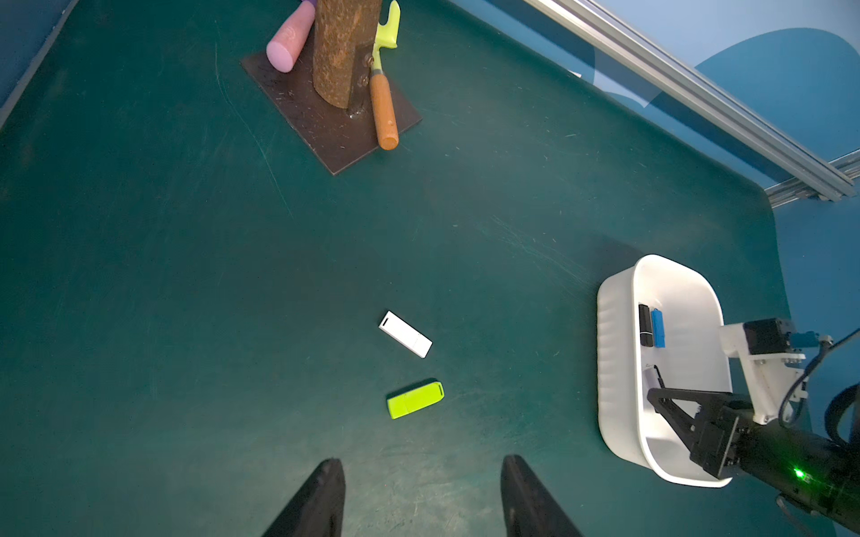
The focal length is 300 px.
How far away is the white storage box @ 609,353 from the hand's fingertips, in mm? 357 mm, roughly.
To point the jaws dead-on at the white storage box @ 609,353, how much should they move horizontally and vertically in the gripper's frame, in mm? Move 226 mm right and 155 mm down.
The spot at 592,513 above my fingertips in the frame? No.
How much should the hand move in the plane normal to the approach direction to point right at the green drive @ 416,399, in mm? Aligning the claw with the green drive @ 416,399 in the gripper's own frame takes 9 mm left and 143 mm down.
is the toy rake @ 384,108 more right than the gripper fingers No
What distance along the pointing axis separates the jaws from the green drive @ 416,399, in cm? That'd be 15.1 cm.
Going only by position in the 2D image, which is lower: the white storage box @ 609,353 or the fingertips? The fingertips are lower in the 2D image.
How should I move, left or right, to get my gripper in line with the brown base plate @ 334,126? The answer is left.
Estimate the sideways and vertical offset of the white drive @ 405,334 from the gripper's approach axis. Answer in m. Aligning the claw with the white drive @ 405,334 in gripper coordinates takes 0.021 m left and 0.095 m down.
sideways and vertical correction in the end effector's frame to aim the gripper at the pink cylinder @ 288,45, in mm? Aligning the claw with the pink cylinder @ 288,45 in gripper coordinates takes 133 mm left and 146 mm up.
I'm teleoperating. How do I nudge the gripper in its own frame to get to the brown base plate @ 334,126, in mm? You'd move 98 mm left, 80 mm up and 295 mm forward.
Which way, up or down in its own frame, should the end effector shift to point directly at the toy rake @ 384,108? In gripper coordinates, pointing straight at the toy rake @ 384,108 requires the gripper to move up.
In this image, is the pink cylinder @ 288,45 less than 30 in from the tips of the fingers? Yes
